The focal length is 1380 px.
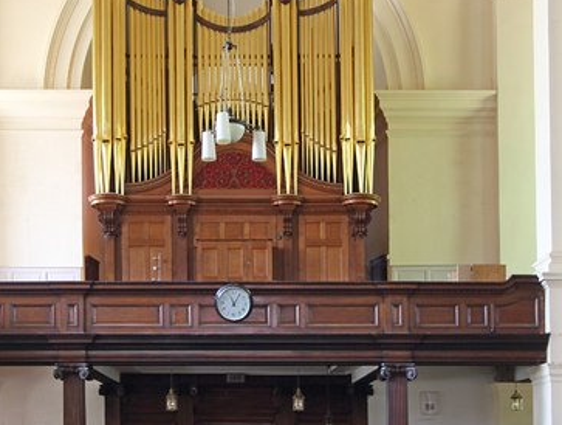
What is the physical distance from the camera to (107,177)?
17614mm

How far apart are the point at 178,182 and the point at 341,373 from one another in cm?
344

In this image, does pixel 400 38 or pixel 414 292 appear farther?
pixel 400 38

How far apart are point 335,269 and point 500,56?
402 cm

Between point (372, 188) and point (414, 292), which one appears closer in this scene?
point (414, 292)

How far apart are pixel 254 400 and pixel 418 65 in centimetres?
533

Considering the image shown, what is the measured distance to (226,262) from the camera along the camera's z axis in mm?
18203

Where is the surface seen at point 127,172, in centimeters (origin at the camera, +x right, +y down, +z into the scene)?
(-199, -51, 1787)

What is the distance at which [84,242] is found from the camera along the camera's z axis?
1933cm

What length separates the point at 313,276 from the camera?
1805cm

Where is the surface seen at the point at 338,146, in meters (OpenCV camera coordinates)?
(0.74, -0.85, 17.84)

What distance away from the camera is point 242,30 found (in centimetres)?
1833

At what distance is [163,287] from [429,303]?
115 inches

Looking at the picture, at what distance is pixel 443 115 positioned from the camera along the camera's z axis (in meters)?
19.7

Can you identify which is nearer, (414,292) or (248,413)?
(414,292)

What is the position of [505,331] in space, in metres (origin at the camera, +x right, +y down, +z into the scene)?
(2.44, 1.29, 15.07)

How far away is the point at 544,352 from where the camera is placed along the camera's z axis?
49.0 feet

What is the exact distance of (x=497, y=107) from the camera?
767 inches

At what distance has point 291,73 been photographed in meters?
18.0

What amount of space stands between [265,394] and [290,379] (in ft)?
1.60

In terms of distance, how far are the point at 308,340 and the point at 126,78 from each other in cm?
473
